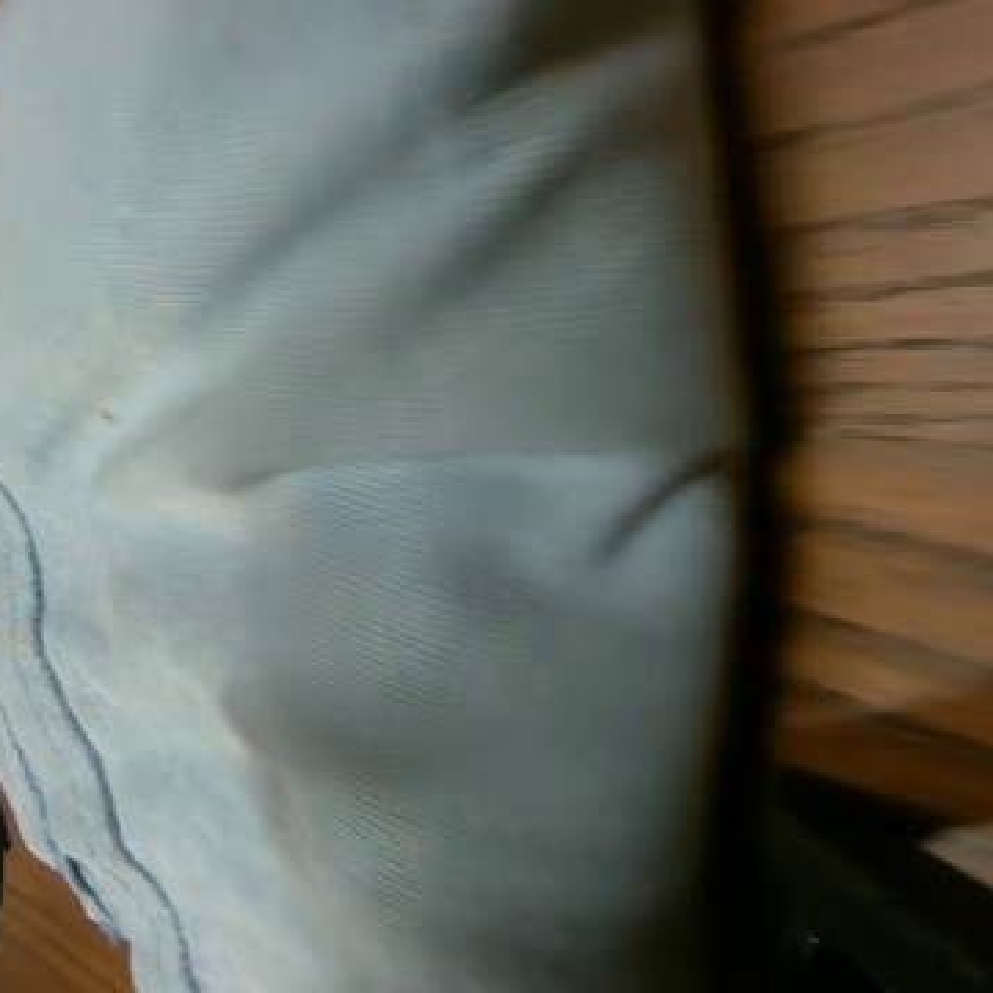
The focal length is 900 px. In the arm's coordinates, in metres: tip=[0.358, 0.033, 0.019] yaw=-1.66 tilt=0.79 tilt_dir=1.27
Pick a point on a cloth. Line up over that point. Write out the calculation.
Cloth: at (313, 575)
Where the gripper would land: (368, 821)
Gap right in the picture ≈ -0.007 m
Gap up in the picture ≈ 0.025 m
Picture right, in the arm's axes = (cos(yaw), sin(yaw)) = (cos(-1.66), sin(-1.66)) = (-0.089, -0.996)
Picture up, in the arm's axes = (-sin(yaw), cos(yaw)) = (0.996, -0.089)
Move = gap right × picture right + gap up × picture up = -0.007 × (-0.089, -0.996) + 0.025 × (0.996, -0.089) = (0.026, 0.005) m
New position = tip + move = (0.358, 0.033) + (0.026, 0.005) = (0.384, 0.038) m
Length of the move = √(0.026² + 0.005²) = 0.026 m
Lined up before the move (within 0.02 m)? 0.026 ≥ 0.02, so no
